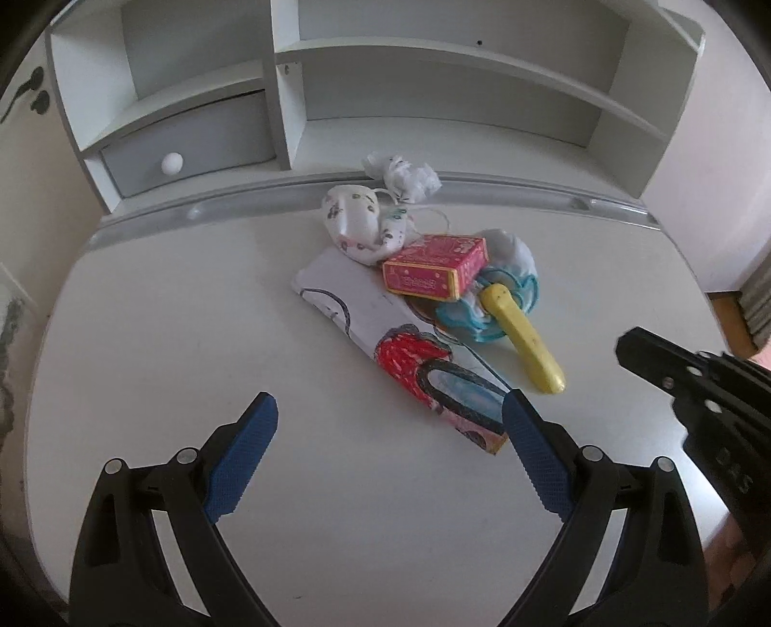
(1) Is a finger opening of 1 inch too small for the pink cardboard box @ (437, 266)? Return a boolean.
Solution: True
(2) Without touching the camera, which way should the yellow plastic handle be moved sideways so that it's centred horizontally in the frame?
Solution: Left.
(3) For the pink cardboard box @ (437, 266) to reach the yellow plastic handle, which vertical direction in the image does it need to move?
Solution: Down.
